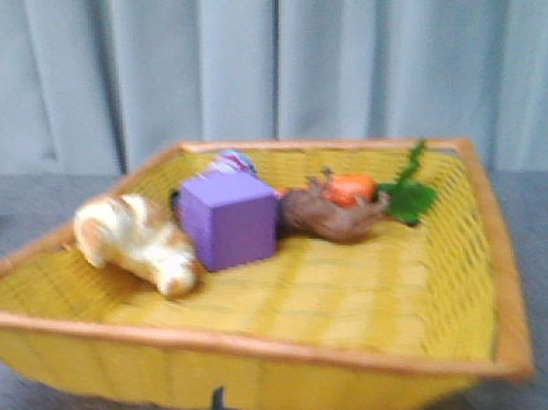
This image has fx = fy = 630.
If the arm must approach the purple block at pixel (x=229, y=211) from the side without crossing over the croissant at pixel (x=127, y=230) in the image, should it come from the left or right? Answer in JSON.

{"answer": "right"}

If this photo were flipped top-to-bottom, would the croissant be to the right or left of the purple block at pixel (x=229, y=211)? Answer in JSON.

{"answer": "left"}

